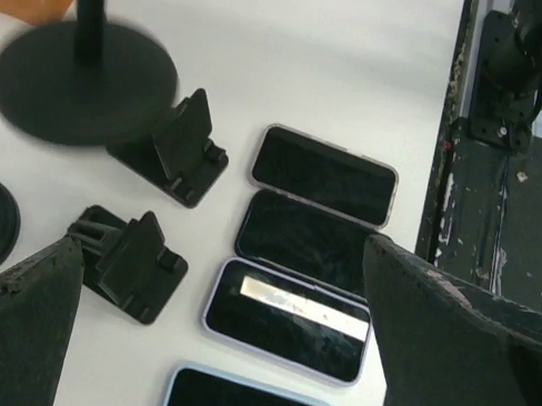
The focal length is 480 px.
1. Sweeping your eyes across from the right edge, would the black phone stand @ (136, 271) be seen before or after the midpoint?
after
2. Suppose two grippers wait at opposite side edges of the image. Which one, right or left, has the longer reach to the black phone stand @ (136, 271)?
right
